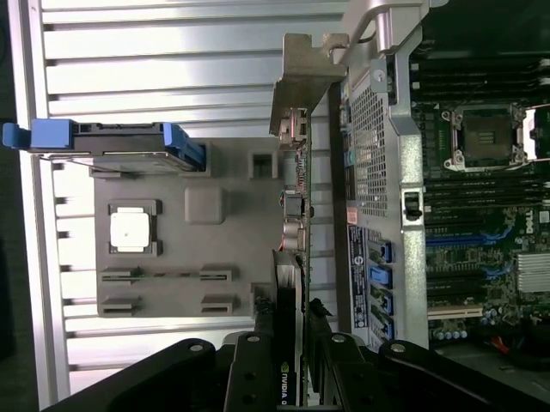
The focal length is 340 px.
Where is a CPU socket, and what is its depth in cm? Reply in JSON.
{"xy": [485, 132], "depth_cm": 38.4}
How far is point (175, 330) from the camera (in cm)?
40.5
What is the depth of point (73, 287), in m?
0.402
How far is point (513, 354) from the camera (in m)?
0.346
